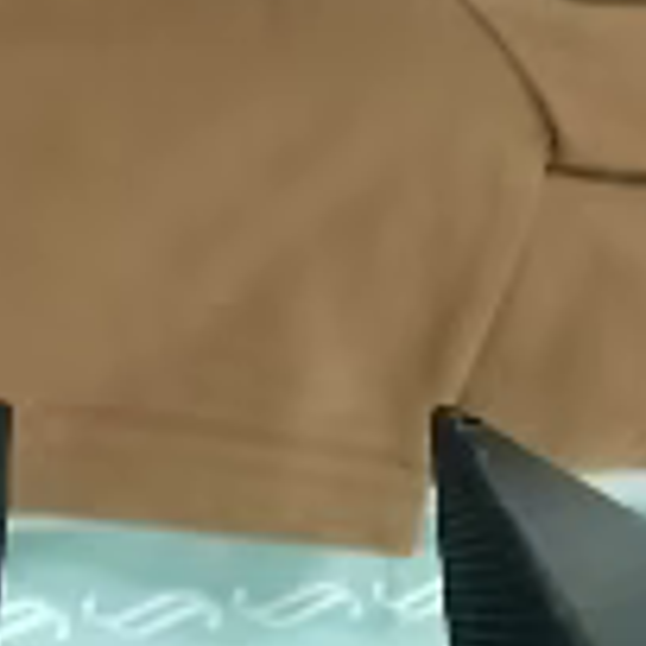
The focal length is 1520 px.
Can you tell if the surface at (117,224) is closer to the camera than the surface at (579,193)?

yes

What is the Euclidean distance between the surface at (408,117) and the surface at (117,224)? Don't use digits.

eight centimetres

Compute the depth of the surface at (452,370) in camera coordinates. Don't use digits.

thirty-six centimetres

the camera and the surface at (440,155) more than 20 centimetres apart?

yes

How far into the scene is the surface at (408,117), counting from the camera? Don't use digits.

thirty-five centimetres

Checking: how far is the surface at (642,395) from my camera right now? Don't use digits.

thirty-nine centimetres

Need depth of the surface at (484,281) from the camera. Don't use digits.

thirty-six centimetres

